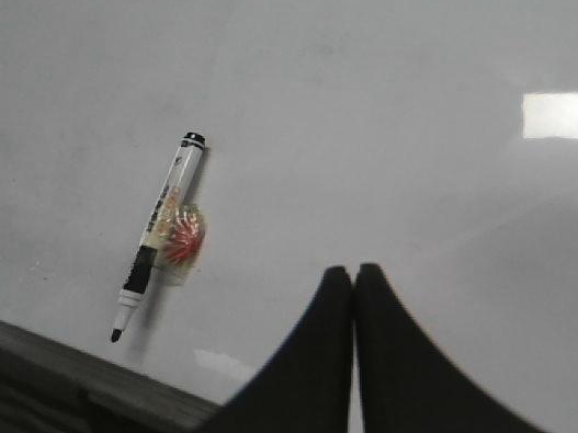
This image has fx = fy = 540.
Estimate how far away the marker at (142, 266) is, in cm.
34.7
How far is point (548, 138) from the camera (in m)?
0.295
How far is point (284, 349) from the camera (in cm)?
8.0
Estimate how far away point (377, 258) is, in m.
0.308
